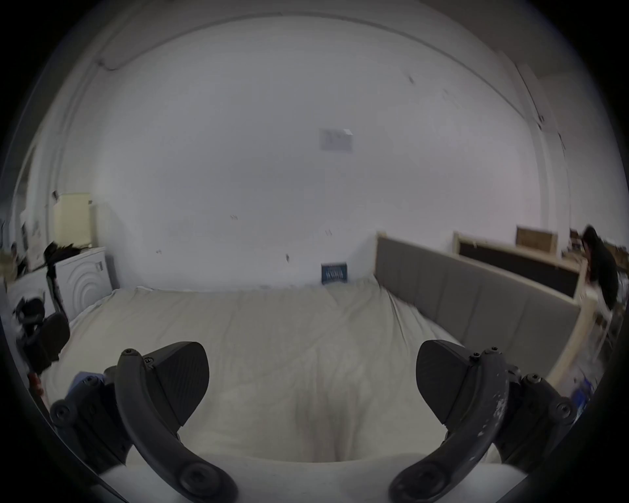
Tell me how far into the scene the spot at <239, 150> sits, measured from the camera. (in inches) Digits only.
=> 40.6
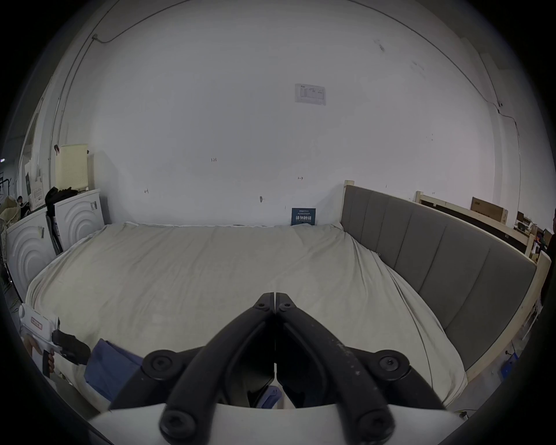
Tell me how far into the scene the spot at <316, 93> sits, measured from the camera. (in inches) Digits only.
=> 36.5
